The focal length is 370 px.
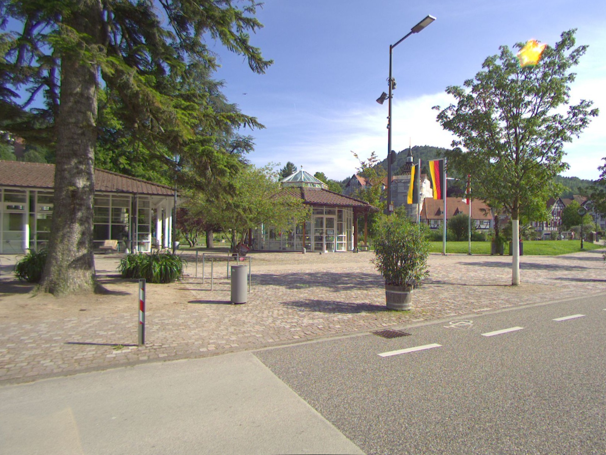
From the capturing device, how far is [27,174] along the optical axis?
19.9m

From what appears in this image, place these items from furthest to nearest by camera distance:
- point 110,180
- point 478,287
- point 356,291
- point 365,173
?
point 365,173 → point 110,180 → point 478,287 → point 356,291

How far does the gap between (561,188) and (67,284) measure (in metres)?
13.8

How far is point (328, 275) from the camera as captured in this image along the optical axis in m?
12.4

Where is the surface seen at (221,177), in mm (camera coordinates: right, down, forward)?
(-1784, -1053, 8307)

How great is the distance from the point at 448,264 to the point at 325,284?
27.5ft

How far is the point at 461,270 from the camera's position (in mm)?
14644

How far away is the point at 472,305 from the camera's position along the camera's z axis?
26.0 feet

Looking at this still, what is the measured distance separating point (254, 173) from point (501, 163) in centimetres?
1104

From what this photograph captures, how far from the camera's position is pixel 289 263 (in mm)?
16059

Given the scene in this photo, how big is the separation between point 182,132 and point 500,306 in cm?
756

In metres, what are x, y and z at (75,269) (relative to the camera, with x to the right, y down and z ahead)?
(-4.99, 0.88, 8.44)

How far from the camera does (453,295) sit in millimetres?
9066

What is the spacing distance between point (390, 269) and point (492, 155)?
7448 mm

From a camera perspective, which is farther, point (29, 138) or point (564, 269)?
point (564, 269)

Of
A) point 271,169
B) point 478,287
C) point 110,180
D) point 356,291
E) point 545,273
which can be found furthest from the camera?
point 110,180

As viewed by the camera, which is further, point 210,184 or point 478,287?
point 478,287

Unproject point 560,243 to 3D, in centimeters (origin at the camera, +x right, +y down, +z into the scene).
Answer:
(2418, 145, 3385)

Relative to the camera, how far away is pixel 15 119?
11.0m

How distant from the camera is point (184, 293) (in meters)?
8.92

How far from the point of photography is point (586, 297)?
345 inches

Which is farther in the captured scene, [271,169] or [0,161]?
[0,161]

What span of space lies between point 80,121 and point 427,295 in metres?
8.95
